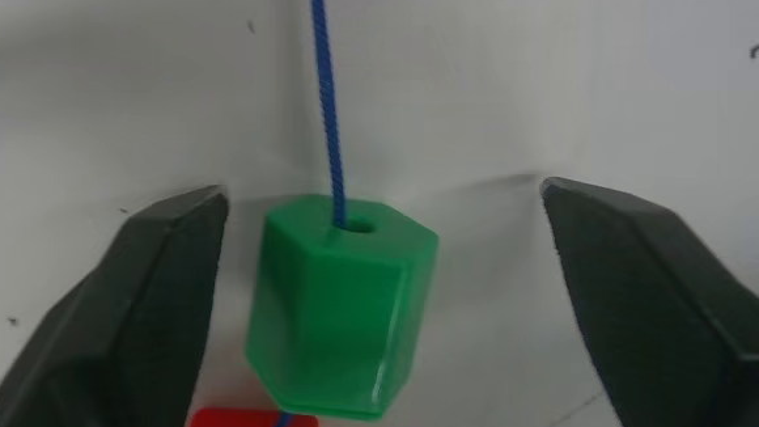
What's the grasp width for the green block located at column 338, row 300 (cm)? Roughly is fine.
roughly 3 cm
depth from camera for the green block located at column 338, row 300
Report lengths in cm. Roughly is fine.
roughly 8 cm
